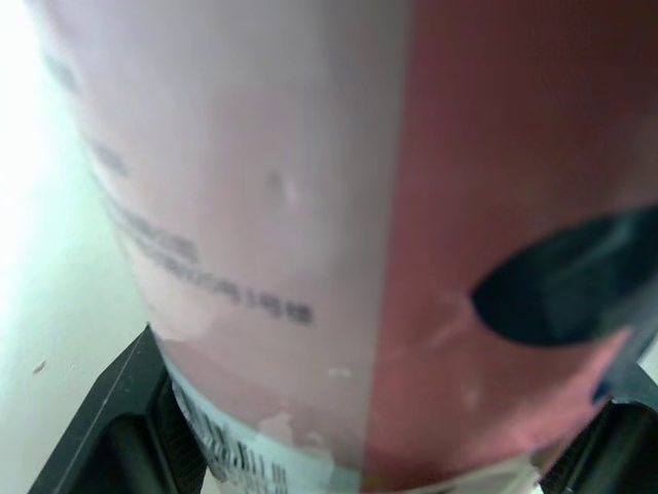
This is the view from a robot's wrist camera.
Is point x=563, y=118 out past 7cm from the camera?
No

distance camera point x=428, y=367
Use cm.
4.8

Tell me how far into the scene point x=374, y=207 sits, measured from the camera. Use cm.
4.2

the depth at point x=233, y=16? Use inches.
1.5

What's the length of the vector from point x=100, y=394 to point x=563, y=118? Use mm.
74

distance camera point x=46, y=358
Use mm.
126

